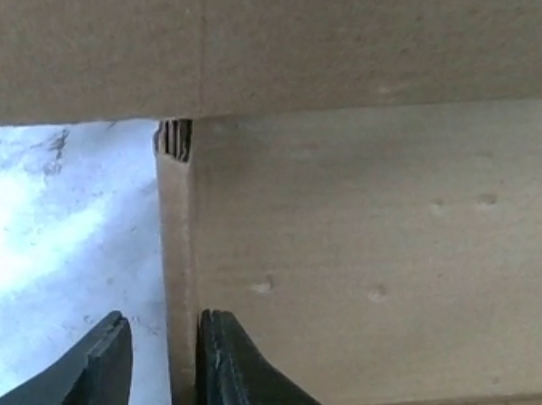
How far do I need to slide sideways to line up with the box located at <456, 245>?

right by 7.8 centimeters

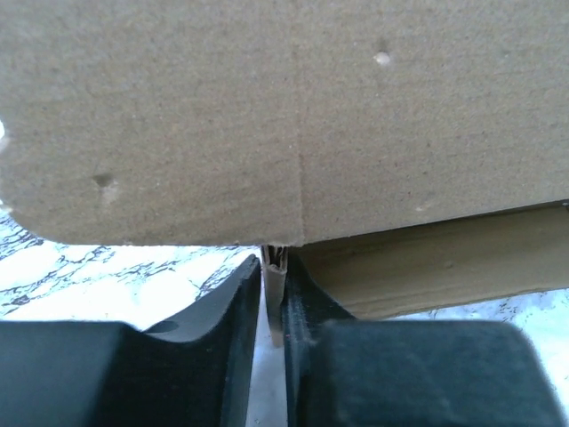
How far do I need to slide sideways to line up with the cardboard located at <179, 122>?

left by 1.4 centimeters

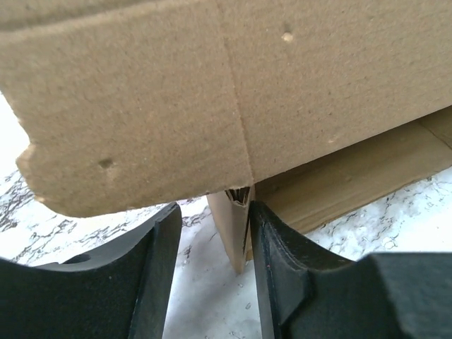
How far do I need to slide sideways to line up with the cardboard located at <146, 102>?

left by 1.3 centimeters

